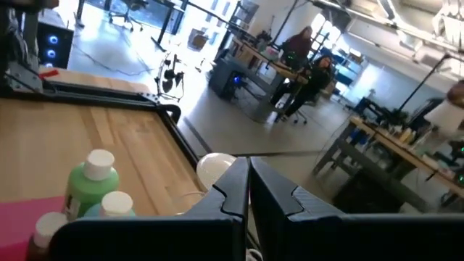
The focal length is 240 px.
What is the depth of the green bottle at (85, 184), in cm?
26.4
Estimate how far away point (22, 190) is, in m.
0.348
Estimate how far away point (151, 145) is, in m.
0.581
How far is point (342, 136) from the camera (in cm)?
280.2
